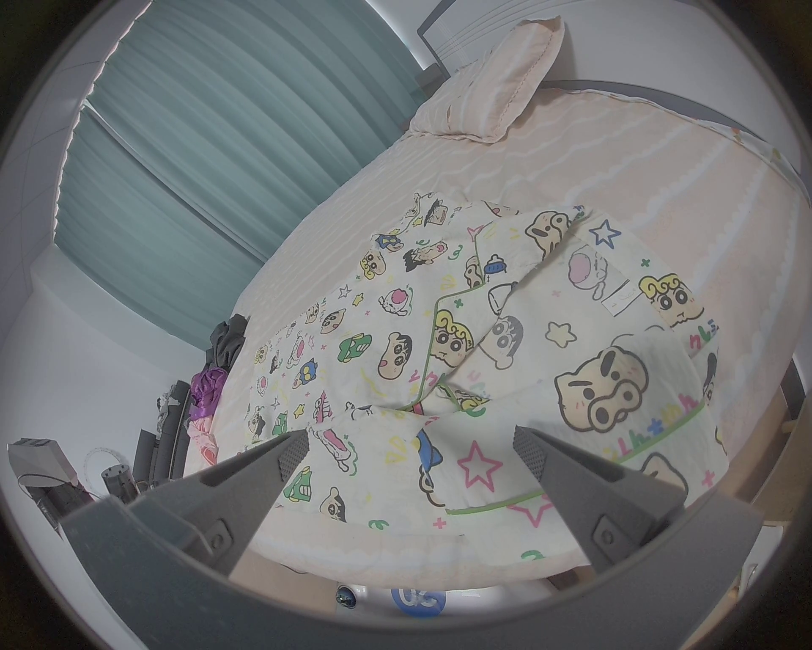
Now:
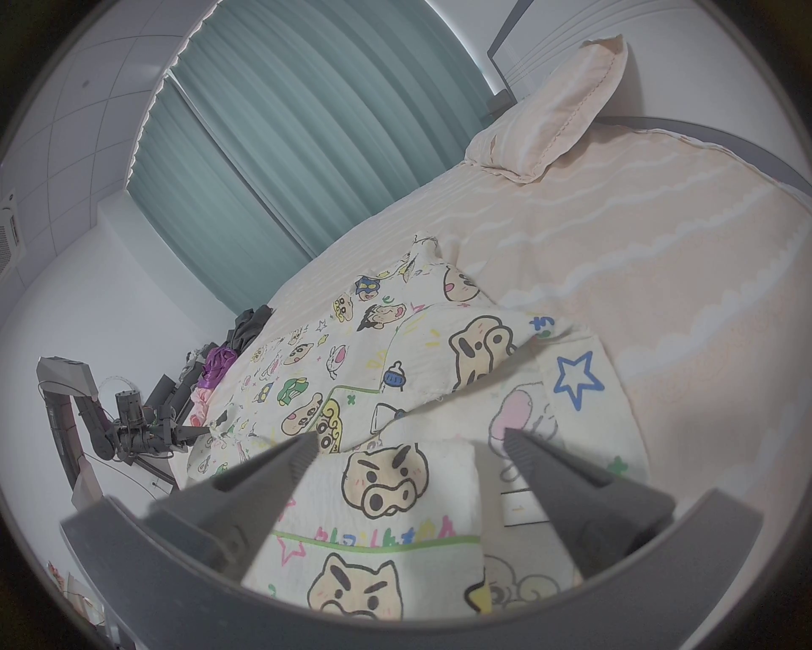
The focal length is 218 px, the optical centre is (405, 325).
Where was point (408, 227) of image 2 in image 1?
[387, 195]
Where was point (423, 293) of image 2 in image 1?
[476, 218]
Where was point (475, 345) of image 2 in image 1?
[545, 229]
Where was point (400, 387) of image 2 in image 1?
[503, 270]
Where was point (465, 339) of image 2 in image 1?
[536, 228]
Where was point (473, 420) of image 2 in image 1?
[556, 280]
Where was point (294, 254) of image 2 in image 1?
[242, 263]
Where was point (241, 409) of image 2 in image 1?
[277, 406]
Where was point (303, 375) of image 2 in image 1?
[355, 332]
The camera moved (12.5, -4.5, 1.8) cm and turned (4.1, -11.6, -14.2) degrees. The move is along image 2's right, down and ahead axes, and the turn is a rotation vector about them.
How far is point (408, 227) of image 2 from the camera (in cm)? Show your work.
Same point in image 1: (387, 195)
Lens distortion: too large to triangulate
Depth ≈ 48.8 cm
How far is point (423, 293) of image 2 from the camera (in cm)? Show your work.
Same point in image 1: (476, 218)
Lens distortion: too large to triangulate
Depth ≈ 17.9 cm
